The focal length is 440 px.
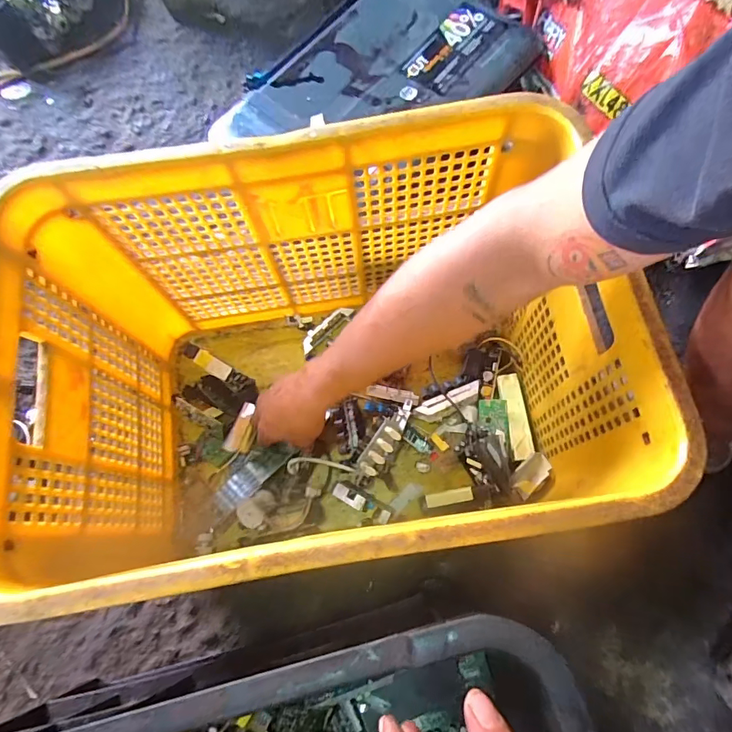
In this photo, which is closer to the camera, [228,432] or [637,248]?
[637,248]

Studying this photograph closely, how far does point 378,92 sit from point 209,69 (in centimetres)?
38.9

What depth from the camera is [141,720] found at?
0.805 ft

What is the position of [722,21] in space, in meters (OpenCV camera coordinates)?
(0.366, -0.349, 0.465)

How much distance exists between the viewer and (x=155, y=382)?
0.577 meters

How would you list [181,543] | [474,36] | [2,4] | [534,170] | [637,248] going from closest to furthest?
[637,248]
[534,170]
[181,543]
[474,36]
[2,4]

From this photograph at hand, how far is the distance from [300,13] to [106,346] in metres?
0.747

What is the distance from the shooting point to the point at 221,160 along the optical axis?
15.30 inches

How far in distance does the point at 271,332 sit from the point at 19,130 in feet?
1.856

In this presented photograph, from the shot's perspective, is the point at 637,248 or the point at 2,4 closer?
the point at 637,248

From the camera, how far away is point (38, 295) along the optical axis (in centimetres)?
40.6

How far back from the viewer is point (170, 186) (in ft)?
1.329

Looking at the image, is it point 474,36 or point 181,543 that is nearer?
point 181,543

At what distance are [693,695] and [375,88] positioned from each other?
32.94 inches

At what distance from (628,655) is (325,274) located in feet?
1.948

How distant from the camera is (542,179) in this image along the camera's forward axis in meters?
0.288

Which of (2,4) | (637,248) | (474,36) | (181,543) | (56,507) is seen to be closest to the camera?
(637,248)

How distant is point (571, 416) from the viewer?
17.10 inches

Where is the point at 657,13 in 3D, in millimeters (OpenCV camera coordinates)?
(326, -389, 512)

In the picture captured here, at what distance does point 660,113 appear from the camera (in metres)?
0.213

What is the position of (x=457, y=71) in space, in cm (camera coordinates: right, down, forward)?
(12.5, -38.8, 61.5)

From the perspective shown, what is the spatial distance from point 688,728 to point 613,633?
115mm

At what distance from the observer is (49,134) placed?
0.786 meters
